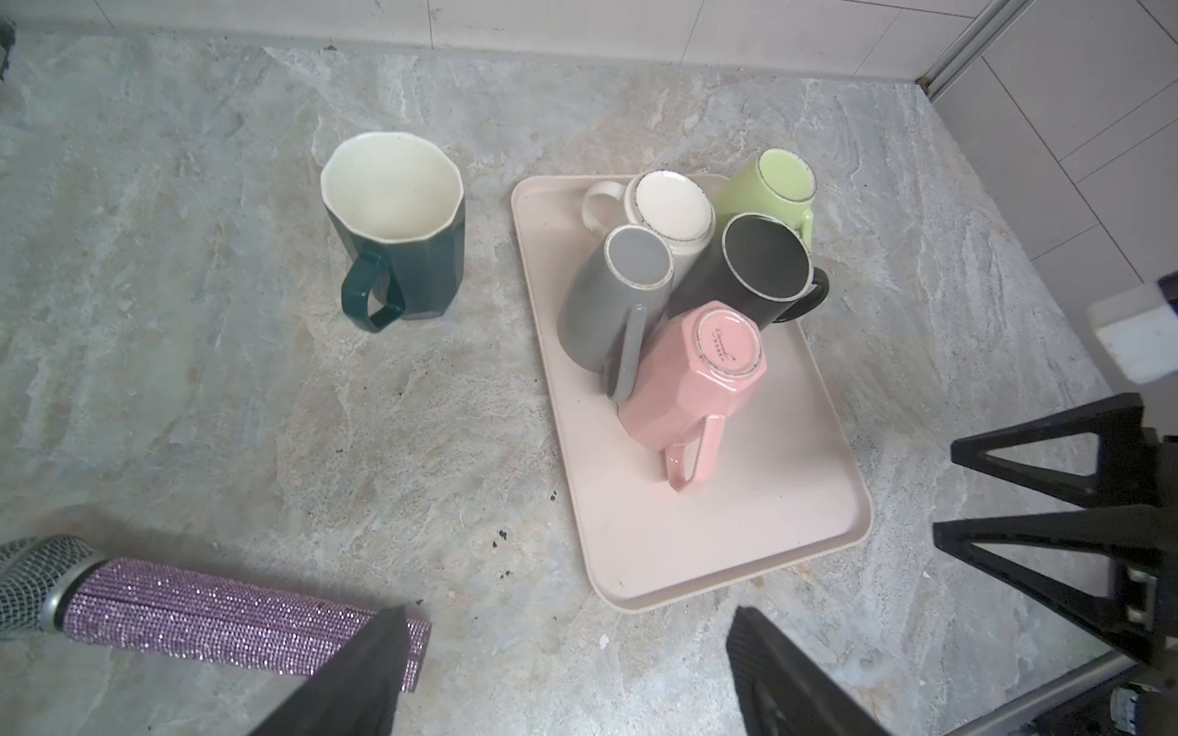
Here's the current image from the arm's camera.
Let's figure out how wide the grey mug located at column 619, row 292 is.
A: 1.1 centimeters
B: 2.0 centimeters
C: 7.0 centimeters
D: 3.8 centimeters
C
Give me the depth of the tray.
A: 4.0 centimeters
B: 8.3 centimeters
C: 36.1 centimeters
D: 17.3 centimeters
C
